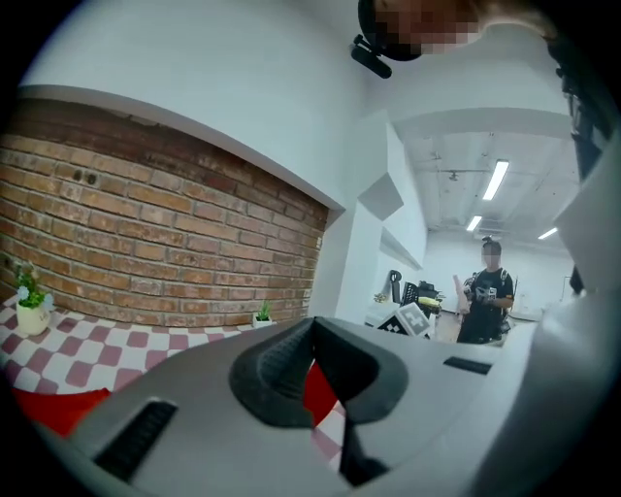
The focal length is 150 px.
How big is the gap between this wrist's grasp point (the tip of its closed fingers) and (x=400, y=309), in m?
0.196

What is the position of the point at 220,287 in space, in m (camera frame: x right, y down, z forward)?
(-0.357, 0.156, 0.510)

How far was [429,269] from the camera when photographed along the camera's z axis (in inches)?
172.52

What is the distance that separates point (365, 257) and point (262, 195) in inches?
26.69

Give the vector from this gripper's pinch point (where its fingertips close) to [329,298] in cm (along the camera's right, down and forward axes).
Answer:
(8.6, 22.3, 66.6)

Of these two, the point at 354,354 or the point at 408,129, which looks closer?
the point at 354,354

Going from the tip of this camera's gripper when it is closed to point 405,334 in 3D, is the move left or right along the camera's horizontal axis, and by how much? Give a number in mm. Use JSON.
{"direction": "right", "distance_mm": 144}

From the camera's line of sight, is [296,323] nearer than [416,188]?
Yes

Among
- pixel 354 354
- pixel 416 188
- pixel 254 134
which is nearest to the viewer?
pixel 354 354

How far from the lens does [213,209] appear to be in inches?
18.35

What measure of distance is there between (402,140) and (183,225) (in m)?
1.445

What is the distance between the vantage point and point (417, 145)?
1.694 meters

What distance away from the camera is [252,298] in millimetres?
608

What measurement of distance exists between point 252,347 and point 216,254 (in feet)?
1.768

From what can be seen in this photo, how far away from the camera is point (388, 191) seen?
0.778 m

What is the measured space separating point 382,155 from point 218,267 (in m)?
0.954

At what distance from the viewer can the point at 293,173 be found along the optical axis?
0.531 metres

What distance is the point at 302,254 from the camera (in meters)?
0.786

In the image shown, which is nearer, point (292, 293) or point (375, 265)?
point (292, 293)

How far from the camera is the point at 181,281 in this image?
408 millimetres

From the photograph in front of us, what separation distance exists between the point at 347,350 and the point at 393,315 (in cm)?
20.5

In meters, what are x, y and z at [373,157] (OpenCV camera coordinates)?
(0.343, -0.511, 0.718)

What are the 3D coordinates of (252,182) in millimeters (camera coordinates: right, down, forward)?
(-245, -273, 553)

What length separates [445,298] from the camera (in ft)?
12.592

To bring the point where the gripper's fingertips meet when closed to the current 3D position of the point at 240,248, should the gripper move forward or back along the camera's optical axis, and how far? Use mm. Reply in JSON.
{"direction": "forward", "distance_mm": 443}

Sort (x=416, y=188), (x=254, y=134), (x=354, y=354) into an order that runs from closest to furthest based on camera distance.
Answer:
1. (x=354, y=354)
2. (x=254, y=134)
3. (x=416, y=188)

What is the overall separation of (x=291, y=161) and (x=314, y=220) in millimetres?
371
